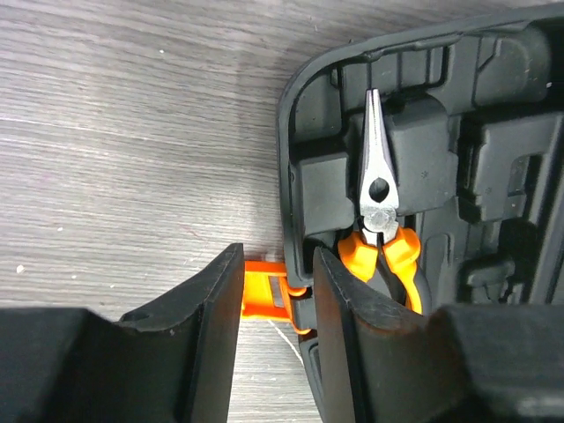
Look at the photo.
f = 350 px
Question: How far laterally do the gripper fingers have to travel to be aligned with the small orange latch at (257, 306) in millimeters?
Answer: 12 mm to the left to line up with the small orange latch at (257, 306).

Question: How far laterally do the gripper fingers have to travel to be aligned with the pliers in millimeters?
Answer: 51 mm to the right to line up with the pliers.

Question: how far do I still have to push forward to be even with the pliers
[millimeters]
Answer: 17 mm along the approach axis.

